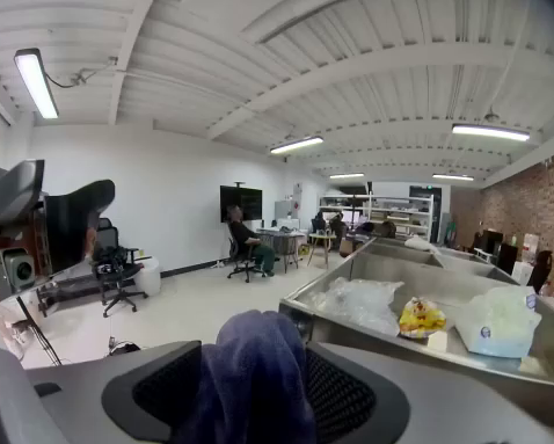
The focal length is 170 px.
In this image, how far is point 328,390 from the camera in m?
0.055

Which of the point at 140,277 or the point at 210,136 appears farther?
the point at 210,136

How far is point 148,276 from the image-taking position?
2.239 metres

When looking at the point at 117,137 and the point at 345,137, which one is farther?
the point at 345,137

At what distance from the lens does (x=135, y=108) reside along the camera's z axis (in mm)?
2047

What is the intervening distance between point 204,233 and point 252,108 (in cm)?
268.3

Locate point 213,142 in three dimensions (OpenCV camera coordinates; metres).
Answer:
(-1.373, -1.859, 3.682)

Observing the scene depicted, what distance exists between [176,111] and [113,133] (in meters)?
1.162

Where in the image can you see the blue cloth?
[241,400]

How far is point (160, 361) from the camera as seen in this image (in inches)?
1.82

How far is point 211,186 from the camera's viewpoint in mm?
3750

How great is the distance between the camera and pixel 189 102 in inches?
97.22

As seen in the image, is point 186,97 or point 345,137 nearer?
point 186,97

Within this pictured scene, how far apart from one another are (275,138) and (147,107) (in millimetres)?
2921

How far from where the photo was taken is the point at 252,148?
4569 millimetres

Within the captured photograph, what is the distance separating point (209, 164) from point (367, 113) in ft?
11.237

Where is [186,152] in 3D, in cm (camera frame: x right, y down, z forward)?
(-180.3, -148.7, 320.4)

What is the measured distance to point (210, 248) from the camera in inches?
148.36
